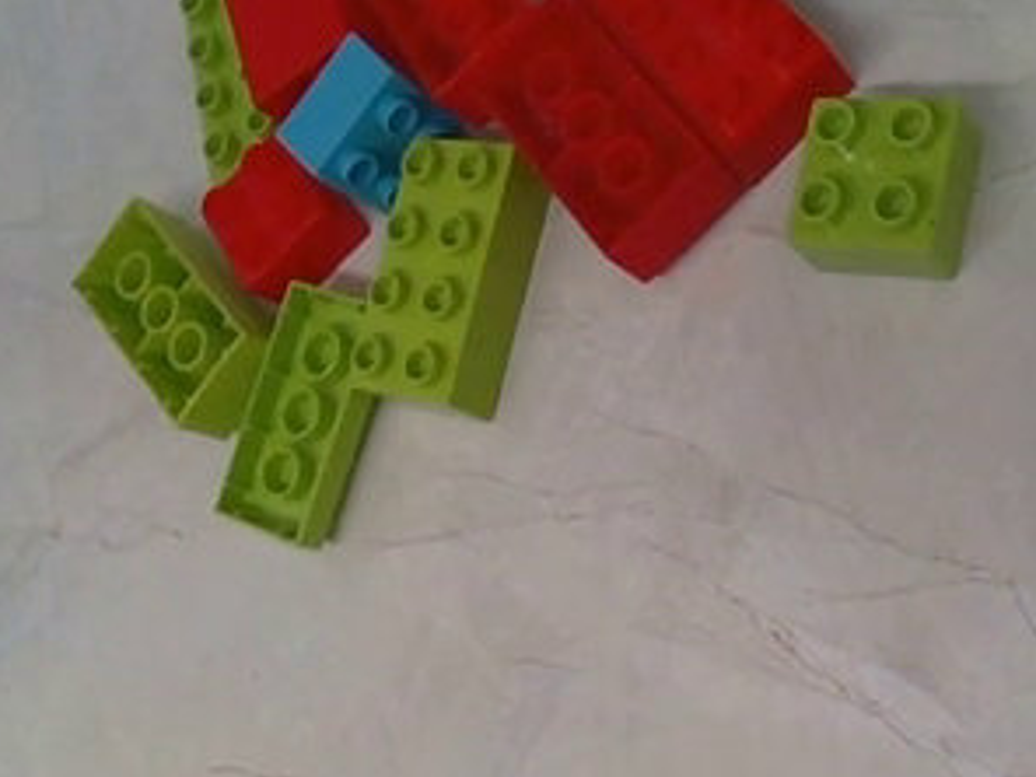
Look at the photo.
1. If this photo were rotated 180 degrees, which side would the small lime green brick at (309, 418) be on, right or left?
A) left
B) right
B
2. Suppose a pointer is wrongly resting on the lime green lego at (890, 162) instead of the small lime green brick at (309, 418). To fix it, should it slide right or left in the picture?
A) right
B) left
B
